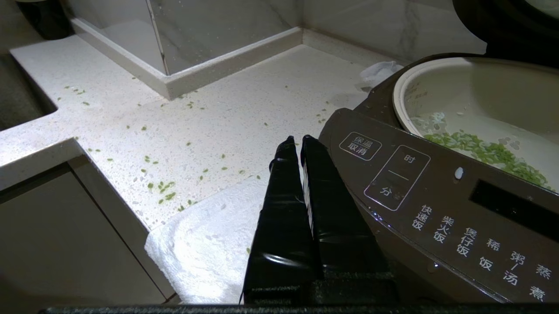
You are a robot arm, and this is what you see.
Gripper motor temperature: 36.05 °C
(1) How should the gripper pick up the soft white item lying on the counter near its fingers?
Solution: Pinch a raised fold of it gently and lift slowly so that it doesn't snag or tear.
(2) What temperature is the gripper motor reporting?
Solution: The gripper motor is reporting 36.05 °C.
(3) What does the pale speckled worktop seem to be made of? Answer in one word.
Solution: Stone
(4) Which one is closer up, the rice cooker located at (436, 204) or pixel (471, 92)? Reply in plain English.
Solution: The rice cooker located at (436, 204), by the look of it.
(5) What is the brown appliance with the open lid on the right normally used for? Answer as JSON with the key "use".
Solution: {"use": "cooking rice"}
